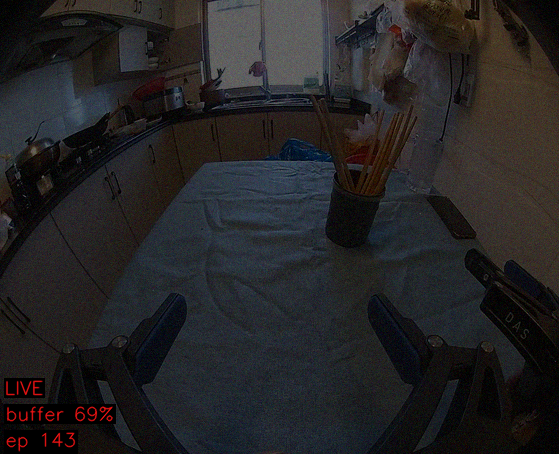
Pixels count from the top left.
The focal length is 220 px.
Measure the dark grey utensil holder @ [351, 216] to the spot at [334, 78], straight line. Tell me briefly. Just about 175.7cm.
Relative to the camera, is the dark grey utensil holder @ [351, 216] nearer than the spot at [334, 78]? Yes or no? yes
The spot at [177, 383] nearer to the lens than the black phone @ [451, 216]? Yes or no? yes
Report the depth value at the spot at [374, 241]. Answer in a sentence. Its depth is about 34.3cm.
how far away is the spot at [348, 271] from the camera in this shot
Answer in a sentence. I'd say 29.5cm.
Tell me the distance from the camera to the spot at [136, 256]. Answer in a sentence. It's roughly 31.3cm from the lens.
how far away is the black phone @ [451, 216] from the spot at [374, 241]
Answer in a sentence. They're about 25.4cm apart.
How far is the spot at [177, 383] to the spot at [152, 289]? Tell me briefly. Somewhere around 14.4cm.
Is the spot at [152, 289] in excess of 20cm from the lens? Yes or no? yes
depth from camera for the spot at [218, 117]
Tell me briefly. Roughly 130.3cm.
